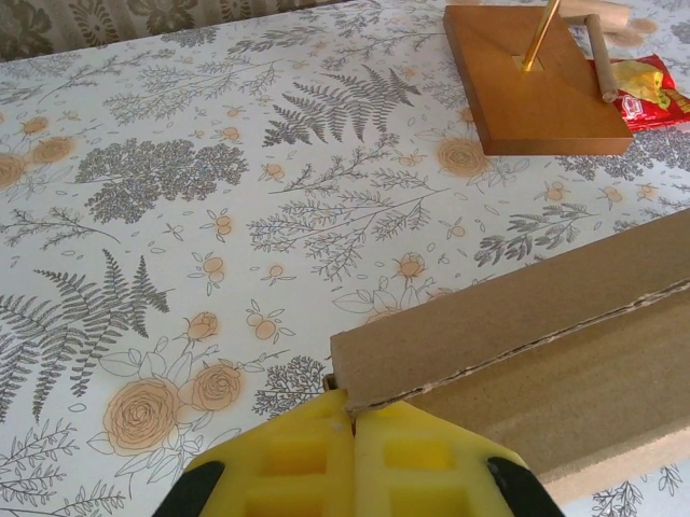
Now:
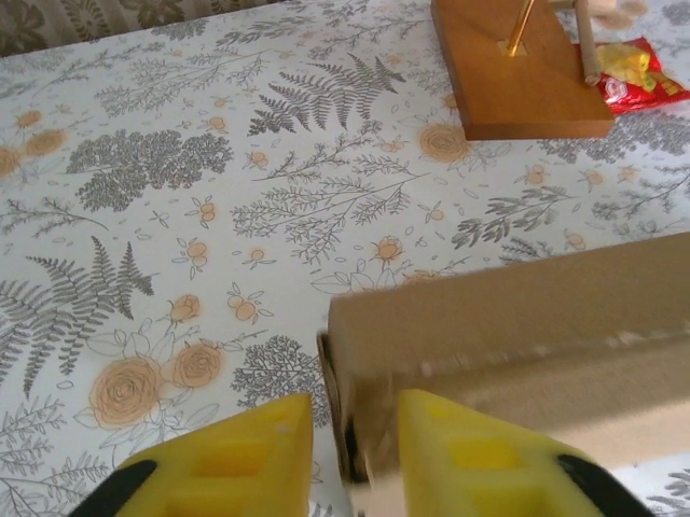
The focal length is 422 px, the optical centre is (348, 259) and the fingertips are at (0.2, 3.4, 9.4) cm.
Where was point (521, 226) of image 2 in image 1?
[543, 244]
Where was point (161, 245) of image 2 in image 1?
[175, 259]
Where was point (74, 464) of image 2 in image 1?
[89, 494]
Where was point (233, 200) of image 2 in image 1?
[249, 214]
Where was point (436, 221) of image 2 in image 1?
[457, 237]
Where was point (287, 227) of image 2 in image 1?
[306, 242]
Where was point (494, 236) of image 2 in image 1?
[517, 254]
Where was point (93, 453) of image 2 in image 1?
[108, 482]
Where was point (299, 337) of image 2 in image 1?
[322, 358]
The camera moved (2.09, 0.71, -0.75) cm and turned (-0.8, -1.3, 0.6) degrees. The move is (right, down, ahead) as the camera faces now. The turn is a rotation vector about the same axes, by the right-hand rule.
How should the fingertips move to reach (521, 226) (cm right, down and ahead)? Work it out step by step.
Same point in image 1: (543, 244)
Lens distortion: small
Without the rotation = (543, 244) rotated by (0.8, 1.3, -0.6) degrees = (555, 236)
Shift in x = 555 - 521 = 34 px
Pixels from centre = 555 - 348 = 207 px
Depth = (focal length × move right - pixels from centre × move ahead) / shift = (422 × 2.09 - 207 × (-0.75)) / 34 = (881.98 - (-155.25)) / 34 = 1037.23 / 34 = 30.5 cm
Right of the camera = (x - centre x) × depth / focal length = (521 - 348) × 30.5 / 422 = 12.5 cm
Down from the camera = (y - centre y) × depth / focal length = (226 - 259) × 30.5 / 422 = -2.4 cm
Offset = (right, down, depth) - fingertips = (12.5, -2.4, 30.5) - (0.2, 3.4, 9.4) = (12.3, -5.8, 21.1) cm
Between the fingers? no
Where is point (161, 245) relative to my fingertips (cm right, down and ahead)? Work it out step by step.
Same point in image 1: (175, 259)
Lens distortion: small
Without the rotation = (175, 259) rotated by (0.8, 1.3, -0.6) degrees = (186, 255)
Shift in x = 186 - 161 = 25 px
Pixels from centre = 186 - 348 = -162 px
Depth = (focal length × move right - pixels from centre × move ahead) / shift = (422 × 2.09 - (-162) × (-0.75)) / 25 = (881.98 - 121.5) / 25 = 760.48 / 25 = 30.4 cm
Right of the camera = (x - centre x) × depth / focal length = (161 - 348) × 30.4 / 422 = -13.5 cm
Down from the camera = (y - centre y) × depth / focal length = (245 - 259) × 30.4 / 422 = -1.0 cm
Offset = (right, down, depth) - fingertips = (-13.5, -1.0, 30.4) - (0.2, 3.4, 9.4) = (-13.7, -4.4, 21.0) cm
Between the fingers? no
